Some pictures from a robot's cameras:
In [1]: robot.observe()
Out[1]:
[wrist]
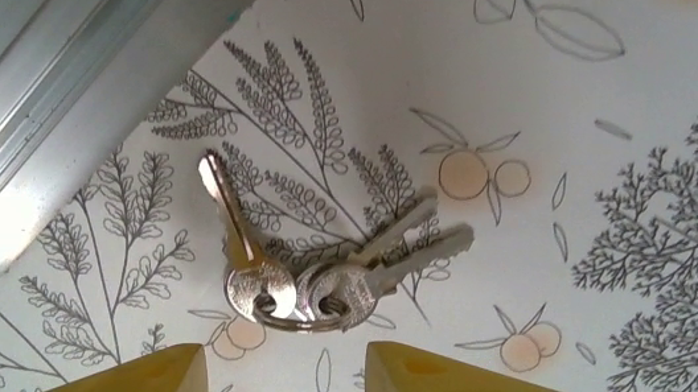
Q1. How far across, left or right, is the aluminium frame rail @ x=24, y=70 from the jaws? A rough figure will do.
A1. It comes to 57 millimetres to the left.

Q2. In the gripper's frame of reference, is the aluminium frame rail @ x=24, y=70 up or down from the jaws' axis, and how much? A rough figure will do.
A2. Roughly 44 millimetres up.

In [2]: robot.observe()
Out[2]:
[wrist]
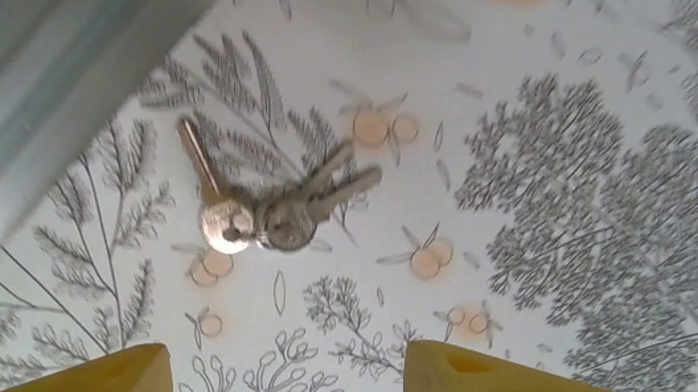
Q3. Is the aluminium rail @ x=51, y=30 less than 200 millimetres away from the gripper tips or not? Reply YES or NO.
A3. YES.

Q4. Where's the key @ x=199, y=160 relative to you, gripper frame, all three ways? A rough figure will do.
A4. 25 millimetres to the left, 12 millimetres up and 65 millimetres forward, relative to the hand.

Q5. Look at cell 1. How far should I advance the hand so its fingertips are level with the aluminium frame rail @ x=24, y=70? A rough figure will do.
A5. Looks like 41 millimetres.

